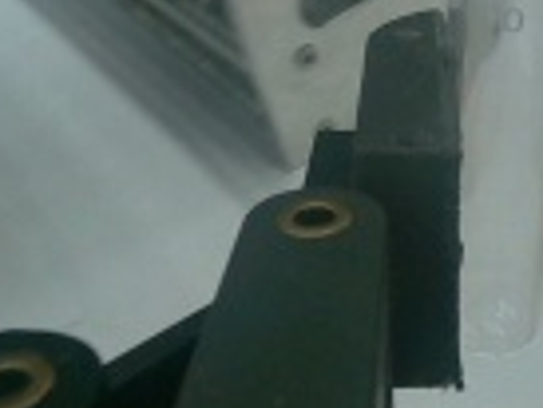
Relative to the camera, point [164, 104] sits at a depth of 32.9 centimetres.
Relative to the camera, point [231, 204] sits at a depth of 28.6 centimetres.
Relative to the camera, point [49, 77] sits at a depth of 35.8 centimetres.
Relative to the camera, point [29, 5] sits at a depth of 39.9 centimetres.
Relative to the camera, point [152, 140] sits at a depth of 31.7 centimetres.
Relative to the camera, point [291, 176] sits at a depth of 28.7 centimetres.
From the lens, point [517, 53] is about 7.9 centimetres away.
